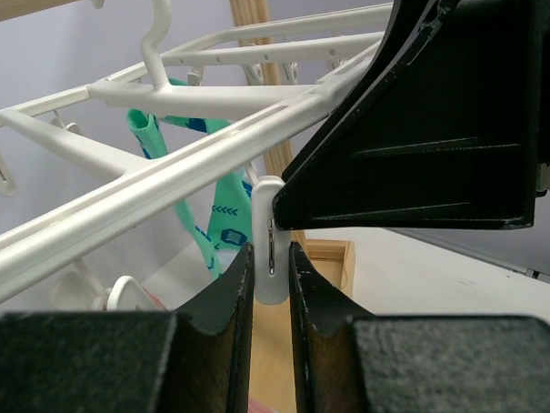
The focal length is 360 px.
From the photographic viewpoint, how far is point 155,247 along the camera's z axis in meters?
0.778

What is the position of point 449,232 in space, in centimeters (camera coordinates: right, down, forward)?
(35.9, 5.3, 72.6)

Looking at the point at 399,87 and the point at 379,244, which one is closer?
the point at 399,87

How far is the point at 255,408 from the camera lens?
520 millimetres

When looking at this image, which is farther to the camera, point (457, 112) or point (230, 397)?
point (457, 112)

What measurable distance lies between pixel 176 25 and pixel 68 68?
225mm

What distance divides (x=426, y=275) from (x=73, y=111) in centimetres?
68.7

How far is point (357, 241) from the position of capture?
76.7 centimetres

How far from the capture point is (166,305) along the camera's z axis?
712mm

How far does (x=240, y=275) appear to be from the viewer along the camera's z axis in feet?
0.349

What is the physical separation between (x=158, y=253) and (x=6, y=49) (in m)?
0.453

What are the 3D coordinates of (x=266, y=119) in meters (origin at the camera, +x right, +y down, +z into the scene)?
(-0.004, -0.040, 0.165)

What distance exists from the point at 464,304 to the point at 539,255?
183mm

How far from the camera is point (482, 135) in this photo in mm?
110

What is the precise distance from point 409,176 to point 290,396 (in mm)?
506

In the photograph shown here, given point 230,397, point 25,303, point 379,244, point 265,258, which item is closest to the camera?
point 230,397

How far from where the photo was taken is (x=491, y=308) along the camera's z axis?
0.589 meters

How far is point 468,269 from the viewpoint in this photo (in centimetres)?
66.0

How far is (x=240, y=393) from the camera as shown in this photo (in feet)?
0.245

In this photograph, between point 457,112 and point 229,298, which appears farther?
point 457,112

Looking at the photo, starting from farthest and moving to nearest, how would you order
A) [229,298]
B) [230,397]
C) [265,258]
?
[265,258] > [229,298] > [230,397]

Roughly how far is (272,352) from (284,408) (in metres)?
0.093

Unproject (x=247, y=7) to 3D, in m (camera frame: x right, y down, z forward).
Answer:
(-0.035, -0.255, 0.454)
